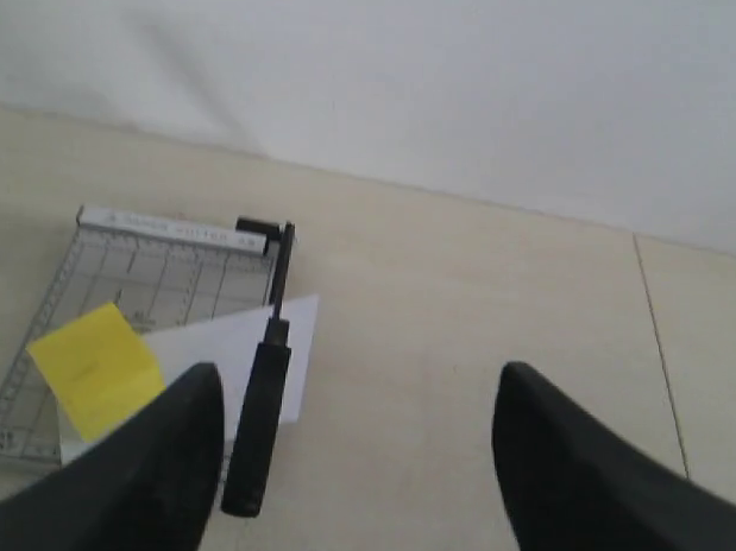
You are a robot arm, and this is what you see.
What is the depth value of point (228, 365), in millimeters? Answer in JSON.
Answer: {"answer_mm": 469}
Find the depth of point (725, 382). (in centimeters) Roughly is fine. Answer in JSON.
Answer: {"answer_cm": 60}
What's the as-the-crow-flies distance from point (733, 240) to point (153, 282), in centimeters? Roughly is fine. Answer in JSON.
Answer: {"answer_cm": 64}
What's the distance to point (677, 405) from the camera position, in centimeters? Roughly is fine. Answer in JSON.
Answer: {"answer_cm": 58}
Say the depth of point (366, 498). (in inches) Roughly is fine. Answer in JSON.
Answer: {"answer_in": 19}
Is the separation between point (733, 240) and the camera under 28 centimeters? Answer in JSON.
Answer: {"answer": false}
